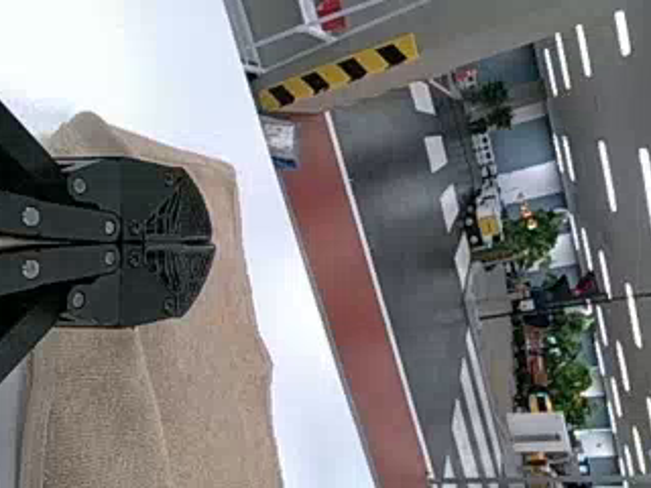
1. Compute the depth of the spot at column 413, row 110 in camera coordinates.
20.1 ft
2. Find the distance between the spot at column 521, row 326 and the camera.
40.9 ft
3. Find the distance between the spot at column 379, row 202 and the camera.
12.3 ft
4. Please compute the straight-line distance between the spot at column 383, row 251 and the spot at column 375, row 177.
2.2 ft
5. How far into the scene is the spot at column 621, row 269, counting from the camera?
26.4 ft
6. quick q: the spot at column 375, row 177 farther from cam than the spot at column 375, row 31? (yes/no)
yes
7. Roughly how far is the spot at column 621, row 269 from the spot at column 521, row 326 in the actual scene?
15.9 ft
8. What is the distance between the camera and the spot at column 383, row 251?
11.6 ft
